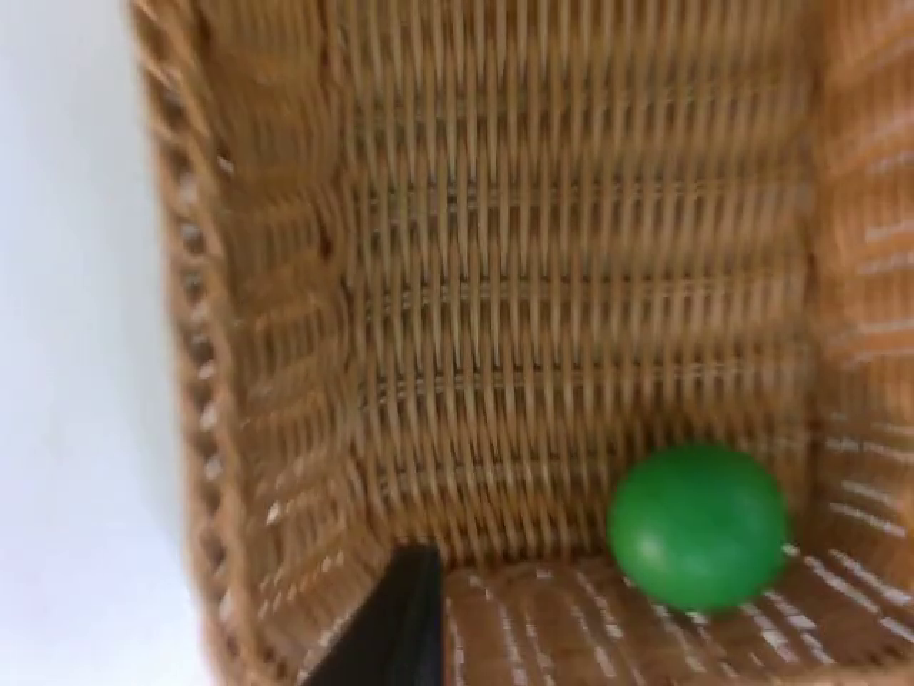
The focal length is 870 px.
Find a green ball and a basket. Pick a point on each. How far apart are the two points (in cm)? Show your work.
Green ball: at (697, 526), depth ≈ 20.5 cm
Basket: at (216, 358), depth ≈ 19.7 cm
Offset across the image ≈ 11.7 cm
Depth offset = 20.5 - 19.7 = 0.8 cm
Total distance = √(offset across the image² + depth offset²) = √(11.7² + 0.8²) = 11.7 cm
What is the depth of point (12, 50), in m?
0.24
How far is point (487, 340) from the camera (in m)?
0.24
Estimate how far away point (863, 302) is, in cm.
22.1
